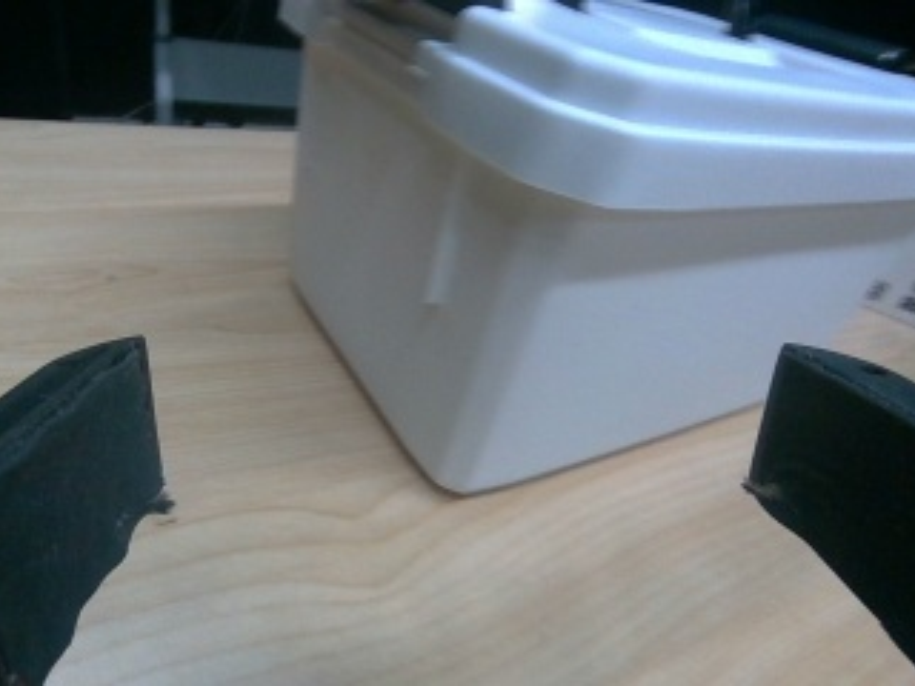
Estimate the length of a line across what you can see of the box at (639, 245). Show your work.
Physical span ≈ 25.1 cm
Edge pixels: (293, 245), (893, 245)
Span in the image = 893 - 293 = 600 px
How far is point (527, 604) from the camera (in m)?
0.189
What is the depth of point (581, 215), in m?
0.149
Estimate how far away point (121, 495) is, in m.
0.078
